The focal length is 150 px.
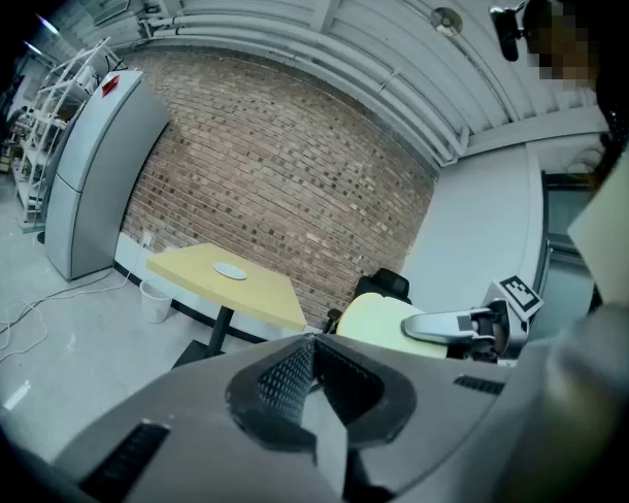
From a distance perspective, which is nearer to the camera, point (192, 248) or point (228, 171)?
point (192, 248)

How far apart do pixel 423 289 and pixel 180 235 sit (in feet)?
7.337

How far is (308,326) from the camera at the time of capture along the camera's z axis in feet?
4.735

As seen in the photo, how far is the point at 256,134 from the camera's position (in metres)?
1.111

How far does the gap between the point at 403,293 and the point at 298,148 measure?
1587 mm

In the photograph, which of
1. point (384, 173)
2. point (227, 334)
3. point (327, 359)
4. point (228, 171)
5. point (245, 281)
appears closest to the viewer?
point (327, 359)

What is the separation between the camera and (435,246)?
52.41 inches

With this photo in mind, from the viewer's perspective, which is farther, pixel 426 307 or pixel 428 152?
pixel 428 152

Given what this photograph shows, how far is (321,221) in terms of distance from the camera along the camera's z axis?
1.324 m

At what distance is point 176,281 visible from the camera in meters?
0.411

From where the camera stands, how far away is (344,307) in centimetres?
149.0

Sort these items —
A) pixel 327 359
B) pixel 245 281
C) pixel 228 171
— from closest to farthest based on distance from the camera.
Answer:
pixel 327 359, pixel 245 281, pixel 228 171

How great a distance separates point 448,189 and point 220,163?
7.669 feet

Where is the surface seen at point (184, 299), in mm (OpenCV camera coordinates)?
(-1273, 462, 1219)

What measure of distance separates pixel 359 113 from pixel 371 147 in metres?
0.405

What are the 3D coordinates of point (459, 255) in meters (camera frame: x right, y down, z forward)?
(1.283, 0.025, 1.086)

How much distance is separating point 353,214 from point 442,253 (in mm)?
949

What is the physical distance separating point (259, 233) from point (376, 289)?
44.94 inches

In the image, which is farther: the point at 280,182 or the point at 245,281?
the point at 280,182

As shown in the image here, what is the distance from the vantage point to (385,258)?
1.511 meters

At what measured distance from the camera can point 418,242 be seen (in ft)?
5.028

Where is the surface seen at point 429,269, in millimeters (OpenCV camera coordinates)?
(1113, 170, 1301)

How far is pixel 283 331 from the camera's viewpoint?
1446 millimetres
